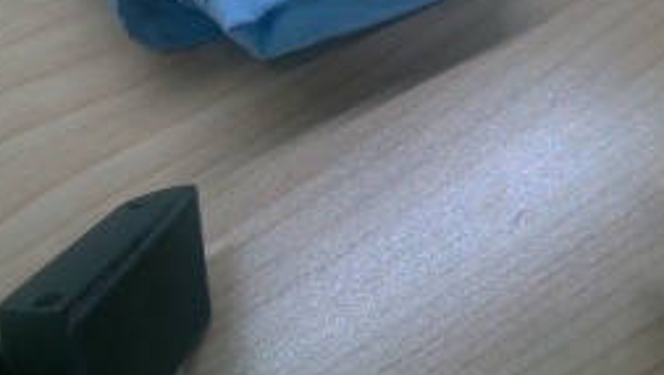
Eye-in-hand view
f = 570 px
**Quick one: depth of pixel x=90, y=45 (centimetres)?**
I'd say 13.6 cm.

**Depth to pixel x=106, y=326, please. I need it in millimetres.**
Around 67 mm.

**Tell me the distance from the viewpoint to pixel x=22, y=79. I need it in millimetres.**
Its depth is about 133 mm.

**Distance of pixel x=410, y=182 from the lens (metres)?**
Maybe 0.112 m.

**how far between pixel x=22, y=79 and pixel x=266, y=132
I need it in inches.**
My estimate is 2.3 in.

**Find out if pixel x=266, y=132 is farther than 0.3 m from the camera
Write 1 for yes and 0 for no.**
0

